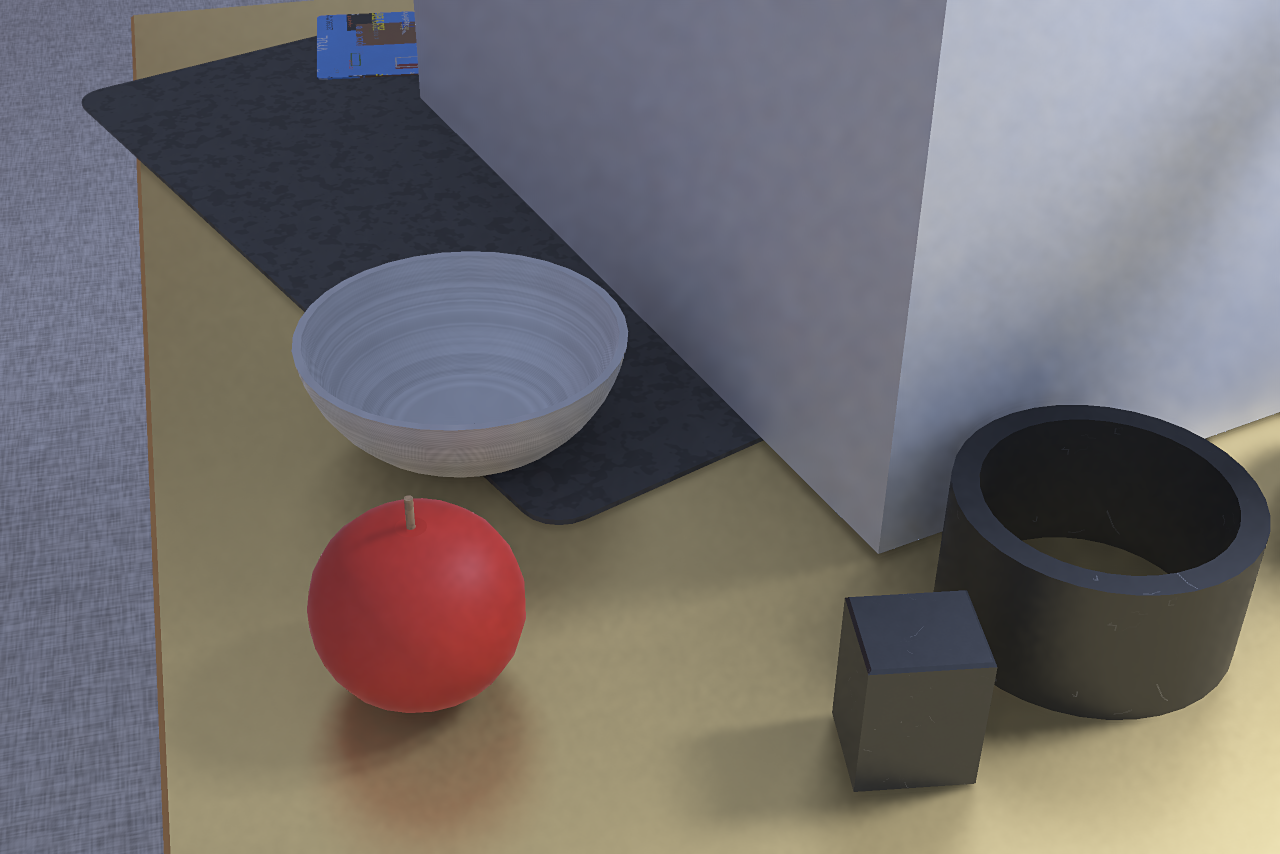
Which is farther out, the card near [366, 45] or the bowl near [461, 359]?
Between the card near [366, 45] and the bowl near [461, 359], the more distant from the lens is the card.
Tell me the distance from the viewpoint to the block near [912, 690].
In camera coordinates, the block near [912, 690] has a depth of 0.435 m.
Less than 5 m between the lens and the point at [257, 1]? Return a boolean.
true
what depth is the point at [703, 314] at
The distance between the lens and the point at [703, 314] is 0.606 m.
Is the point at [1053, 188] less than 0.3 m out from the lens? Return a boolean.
false
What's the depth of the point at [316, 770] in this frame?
Judging by eye, the point at [316, 770] is 0.461 m from the camera.
